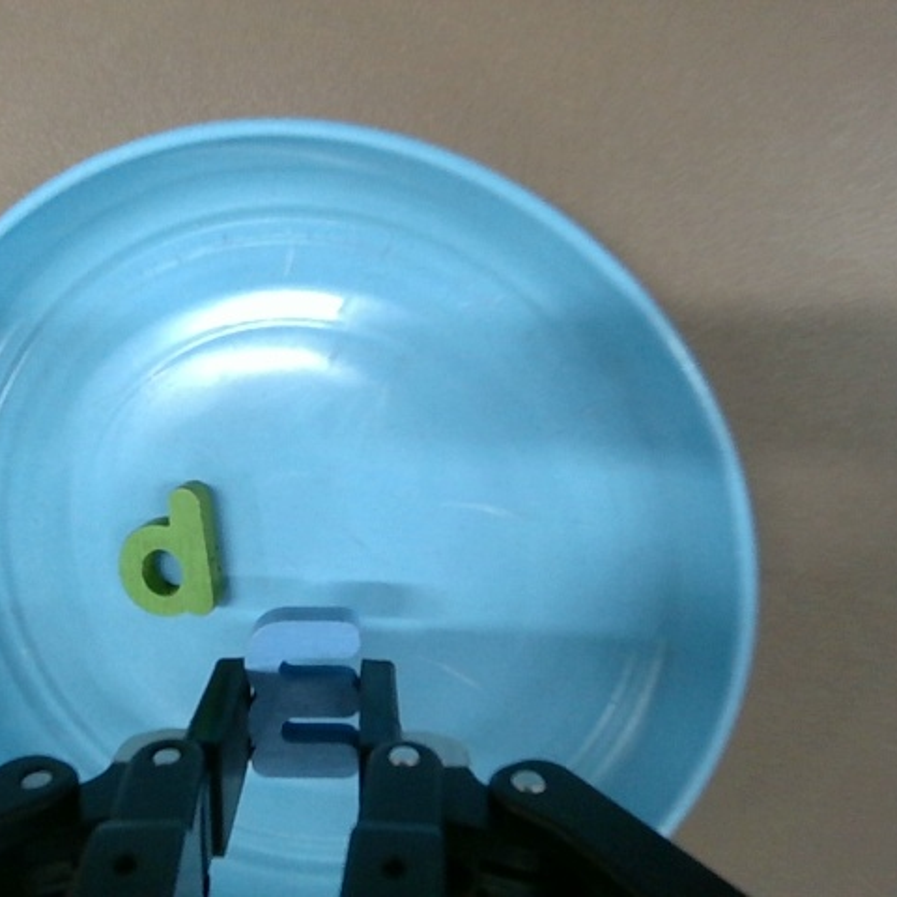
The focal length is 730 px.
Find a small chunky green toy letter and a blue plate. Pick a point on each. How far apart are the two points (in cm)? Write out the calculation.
Small chunky green toy letter: at (182, 533), depth ≈ 17.6 cm
Blue plate: at (456, 438), depth ≈ 16.8 cm
Difference across the image ≈ 6.9 cm
Depth difference = 17.6 - 16.8 = 0.8 cm
Distance = √(difference across the image² + depth difference²) = √(6.9² + 0.8²) = 6.9 cm
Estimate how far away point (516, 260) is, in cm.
14.7
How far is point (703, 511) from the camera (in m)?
0.15
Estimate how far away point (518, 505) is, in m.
0.17
